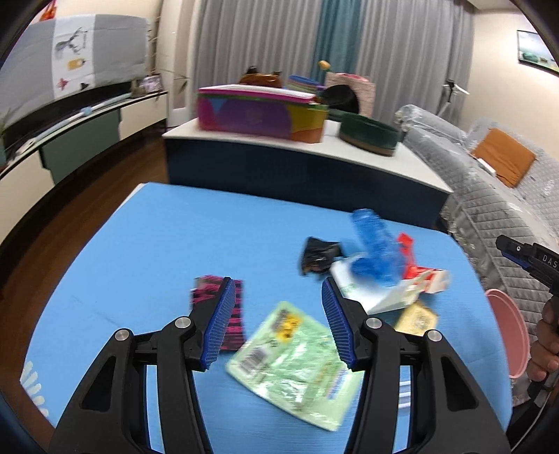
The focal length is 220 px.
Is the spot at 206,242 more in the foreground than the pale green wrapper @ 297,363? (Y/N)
N
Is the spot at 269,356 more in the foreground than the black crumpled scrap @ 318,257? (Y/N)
Y
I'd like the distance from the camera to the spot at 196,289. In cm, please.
Roughly 19.3 cm from the viewpoint.
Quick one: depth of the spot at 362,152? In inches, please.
The depth is 15.3 in.
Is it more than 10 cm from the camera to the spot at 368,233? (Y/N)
Y
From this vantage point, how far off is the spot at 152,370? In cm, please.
Roughly 14.7 cm from the viewpoint.
